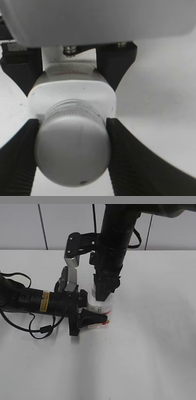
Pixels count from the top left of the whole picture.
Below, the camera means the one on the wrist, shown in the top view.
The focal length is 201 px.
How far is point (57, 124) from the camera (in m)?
0.094
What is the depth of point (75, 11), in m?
0.059
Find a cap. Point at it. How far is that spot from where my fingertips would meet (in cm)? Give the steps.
Where the fingertips would meet: pixel (73, 133), depth ≈ 12.1 cm
Cap: pixel (73, 153), depth ≈ 9.4 cm
Ahead = object depth - fingertip depth = 9.4 - 12.1 = -2.7 cm
Right of the fingertips ≈ 0.1 cm
Down from the fingertips ≈ 0.3 cm
Total distance = √(ahead² + right² + down²) = √((-2.7)² + 0.1² + 0.3²) = 2.7 cm
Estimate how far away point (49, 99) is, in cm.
11.7
